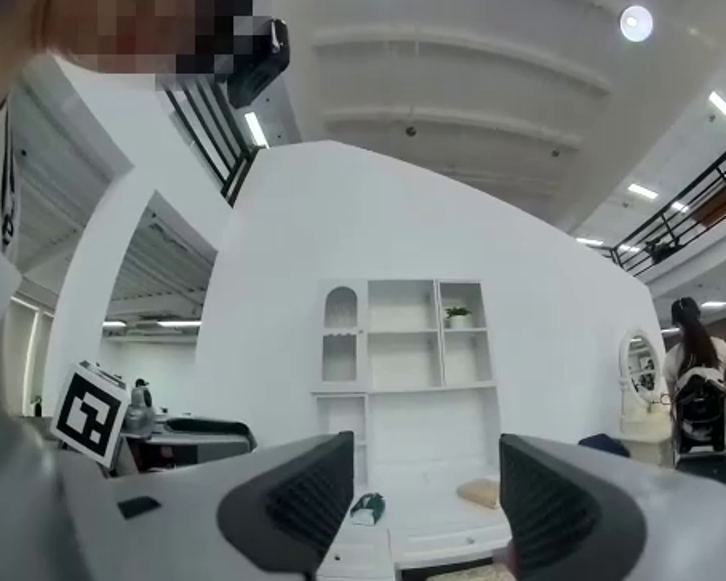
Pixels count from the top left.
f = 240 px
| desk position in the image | <429, 543> |
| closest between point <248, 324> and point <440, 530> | point <440, 530> |
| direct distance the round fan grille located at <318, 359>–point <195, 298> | not found |
